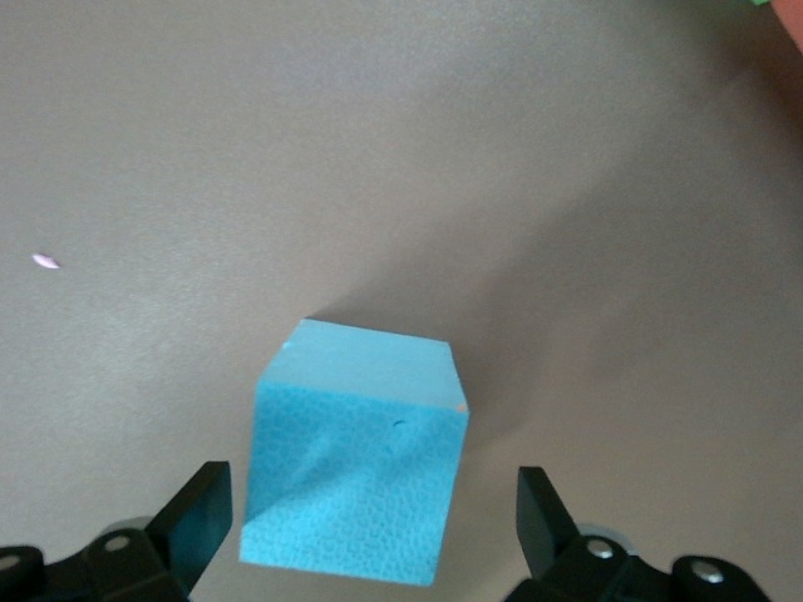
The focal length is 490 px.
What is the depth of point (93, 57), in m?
0.165
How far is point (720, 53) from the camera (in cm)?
16.7
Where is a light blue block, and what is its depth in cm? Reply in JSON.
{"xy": [360, 413], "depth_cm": 13.2}
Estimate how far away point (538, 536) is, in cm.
12.5
